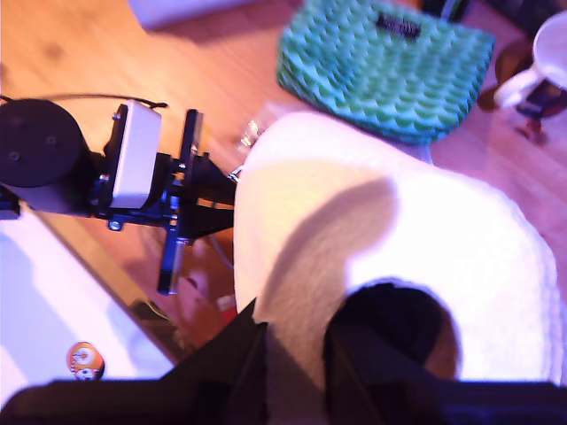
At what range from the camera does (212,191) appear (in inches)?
14.56

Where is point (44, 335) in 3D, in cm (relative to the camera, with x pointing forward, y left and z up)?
(44.1, 26.8, -13.2)

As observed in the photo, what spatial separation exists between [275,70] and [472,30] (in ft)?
0.758

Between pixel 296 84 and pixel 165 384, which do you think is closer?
pixel 165 384

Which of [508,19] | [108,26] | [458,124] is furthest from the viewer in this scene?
[108,26]

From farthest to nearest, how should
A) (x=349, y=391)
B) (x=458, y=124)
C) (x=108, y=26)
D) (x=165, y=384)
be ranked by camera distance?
(x=108, y=26), (x=458, y=124), (x=349, y=391), (x=165, y=384)

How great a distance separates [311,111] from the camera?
18.69 inches

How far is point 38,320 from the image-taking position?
1.462 ft

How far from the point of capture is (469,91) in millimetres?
429

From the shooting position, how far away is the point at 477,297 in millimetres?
90

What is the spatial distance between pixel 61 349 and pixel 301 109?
379 millimetres

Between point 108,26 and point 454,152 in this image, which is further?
point 108,26

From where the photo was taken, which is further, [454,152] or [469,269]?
[454,152]

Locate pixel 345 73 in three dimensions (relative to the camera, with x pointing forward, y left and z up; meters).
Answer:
(0.457, -0.063, 0.161)

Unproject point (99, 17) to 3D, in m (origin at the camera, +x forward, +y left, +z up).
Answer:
(0.530, 0.250, 0.260)

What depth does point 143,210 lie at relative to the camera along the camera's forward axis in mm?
327

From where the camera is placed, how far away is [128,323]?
0.439 metres

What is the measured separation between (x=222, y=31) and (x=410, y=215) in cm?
49.4

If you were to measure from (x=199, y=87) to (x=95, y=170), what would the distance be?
247 millimetres

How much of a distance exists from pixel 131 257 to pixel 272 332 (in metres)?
0.410

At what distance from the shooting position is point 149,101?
49.1cm

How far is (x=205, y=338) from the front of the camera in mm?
433

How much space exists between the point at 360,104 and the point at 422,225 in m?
0.357
